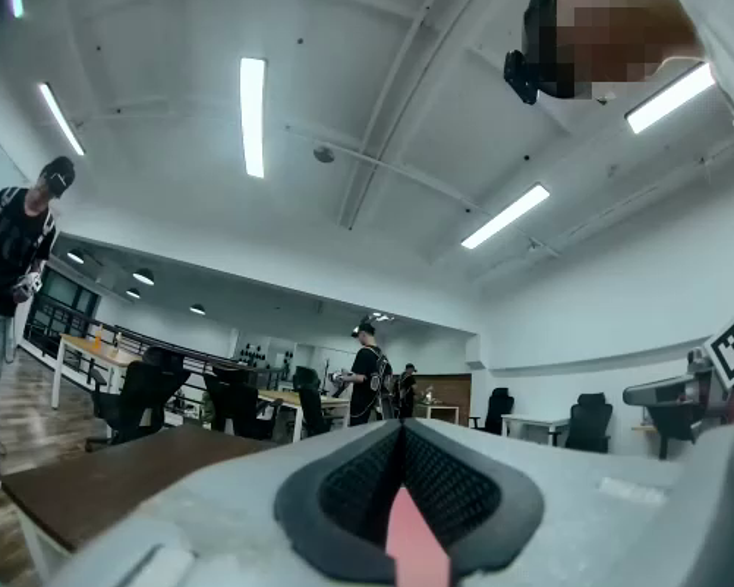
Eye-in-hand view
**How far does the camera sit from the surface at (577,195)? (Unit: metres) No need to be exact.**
1.78 metres

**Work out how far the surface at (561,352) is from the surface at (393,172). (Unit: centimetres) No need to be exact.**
312 centimetres

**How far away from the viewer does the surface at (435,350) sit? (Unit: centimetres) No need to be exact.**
492 centimetres

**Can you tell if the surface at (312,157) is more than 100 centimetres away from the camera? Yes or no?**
yes

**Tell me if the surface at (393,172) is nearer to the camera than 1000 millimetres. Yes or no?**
no

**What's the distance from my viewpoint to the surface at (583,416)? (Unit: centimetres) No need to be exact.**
154 centimetres

